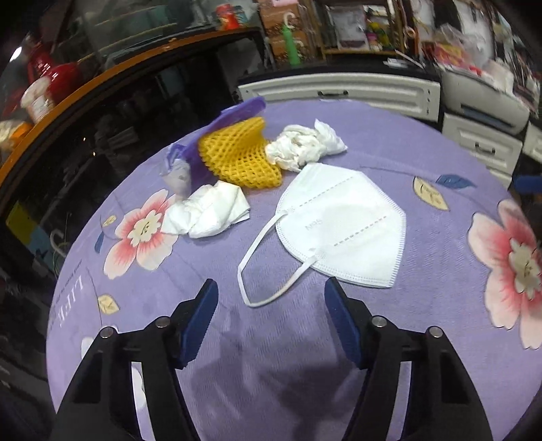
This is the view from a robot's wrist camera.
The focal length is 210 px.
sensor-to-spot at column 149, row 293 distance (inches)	6.8
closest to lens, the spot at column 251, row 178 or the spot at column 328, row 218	spot at column 328, row 218
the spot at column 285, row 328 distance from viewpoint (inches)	5.0
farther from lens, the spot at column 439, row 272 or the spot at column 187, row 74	spot at column 187, row 74
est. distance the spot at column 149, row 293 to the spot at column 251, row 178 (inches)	6.2
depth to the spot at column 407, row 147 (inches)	8.2
